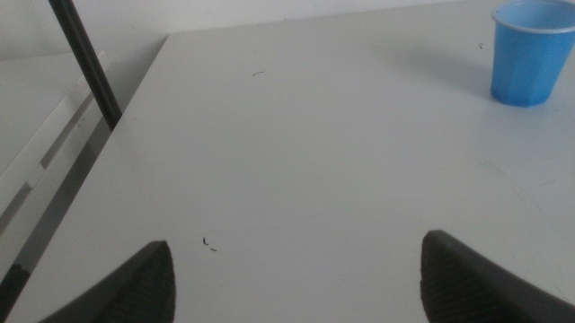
(1) Would nudging the cup seen at (534, 21) rightward in the camera's view give it more room from the dark rod seen at (104, 95)?
Solution: yes
(2) Approaching the cup seen at (534, 21) to sweep it over to the dark rod seen at (104, 95): come at it from the left or right, in camera terms?
Solution: right
(3) If objects in the photo were listed from top to bottom, which of the dark rod seen at (104, 95) or the cup seen at (534, 21) would come later?
Solution: the dark rod
